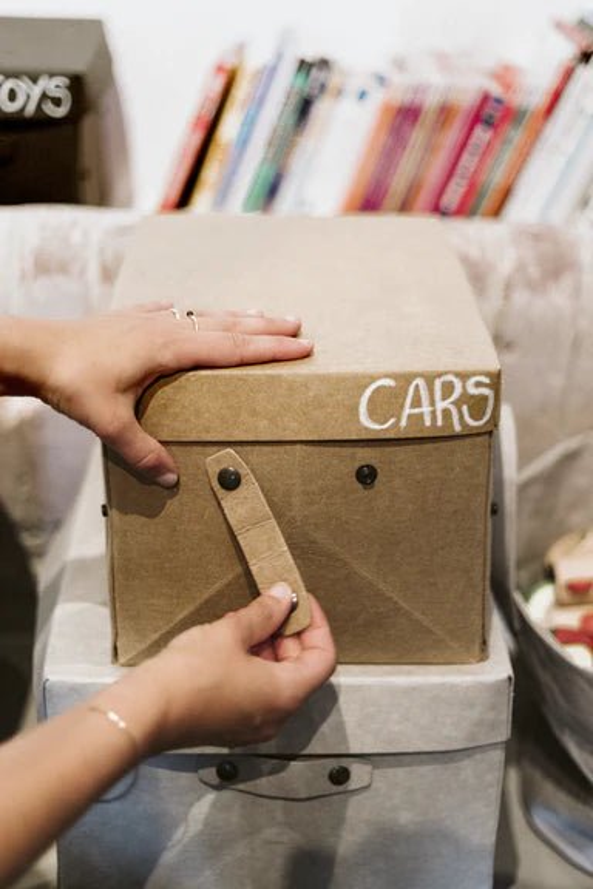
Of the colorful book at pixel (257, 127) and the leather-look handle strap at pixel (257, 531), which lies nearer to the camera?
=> the leather-look handle strap
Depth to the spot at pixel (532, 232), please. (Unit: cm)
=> Depth: 155.2 centimetres.
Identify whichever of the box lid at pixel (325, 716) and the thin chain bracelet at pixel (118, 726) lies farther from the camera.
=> The box lid sits farther back.
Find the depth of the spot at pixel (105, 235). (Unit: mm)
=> 1536 millimetres.
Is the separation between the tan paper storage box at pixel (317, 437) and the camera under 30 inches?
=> No.
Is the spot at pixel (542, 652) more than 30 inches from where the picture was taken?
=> Yes.
